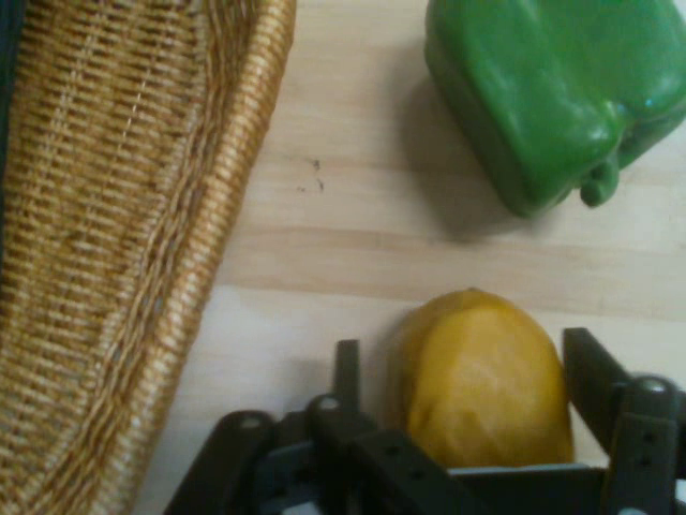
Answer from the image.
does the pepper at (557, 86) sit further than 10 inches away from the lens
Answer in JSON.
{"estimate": false}
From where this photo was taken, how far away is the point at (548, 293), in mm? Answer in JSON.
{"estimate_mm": 228}
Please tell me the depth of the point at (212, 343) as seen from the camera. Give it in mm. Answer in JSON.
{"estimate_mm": 234}
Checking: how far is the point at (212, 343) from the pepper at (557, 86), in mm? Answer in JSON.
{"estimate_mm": 142}
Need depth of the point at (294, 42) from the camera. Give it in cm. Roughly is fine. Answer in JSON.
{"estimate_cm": 25}
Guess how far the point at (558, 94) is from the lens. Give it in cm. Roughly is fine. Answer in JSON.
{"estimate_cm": 17}
